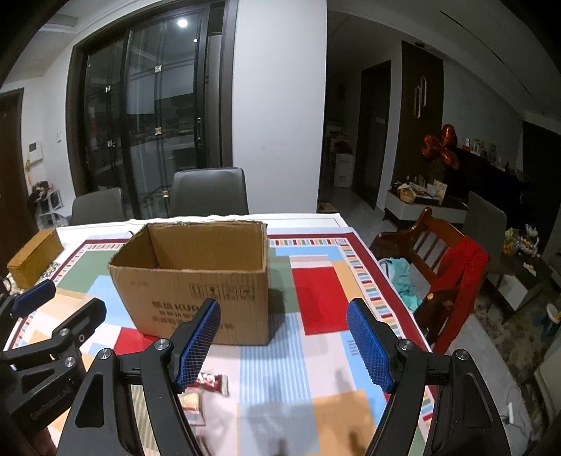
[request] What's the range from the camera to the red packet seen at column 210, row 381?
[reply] 24 cm
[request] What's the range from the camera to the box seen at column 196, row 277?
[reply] 23 cm
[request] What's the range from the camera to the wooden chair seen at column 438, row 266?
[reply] 60 cm
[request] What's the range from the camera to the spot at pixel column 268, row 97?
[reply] 112 cm
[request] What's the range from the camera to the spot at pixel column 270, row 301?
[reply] 40 cm
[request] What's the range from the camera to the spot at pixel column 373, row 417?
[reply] 20 cm
